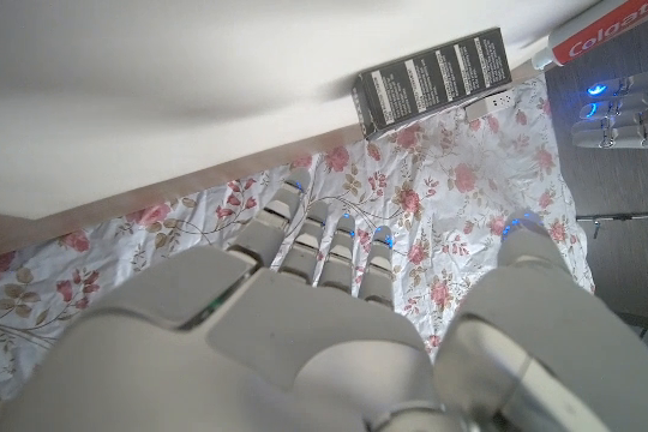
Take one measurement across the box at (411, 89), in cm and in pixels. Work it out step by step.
Real size ≈ 13.4 cm
Edges: (356, 109), (505, 58)
Size in the image = √((505 - 356)² + (109 - 58)²) = 157 px
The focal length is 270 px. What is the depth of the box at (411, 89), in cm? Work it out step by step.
Distance from the camera = focal length × real size / size in the image = 270 × 13.4 / 157 = 23.0 cm
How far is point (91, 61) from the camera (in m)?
0.099
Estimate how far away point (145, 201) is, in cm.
44.2
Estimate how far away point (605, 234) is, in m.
1.884
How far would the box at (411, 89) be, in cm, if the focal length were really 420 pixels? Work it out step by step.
Distance from the camera = focal length × real size / size in the image = 420 × 13.4 / 157 = 35.8 cm
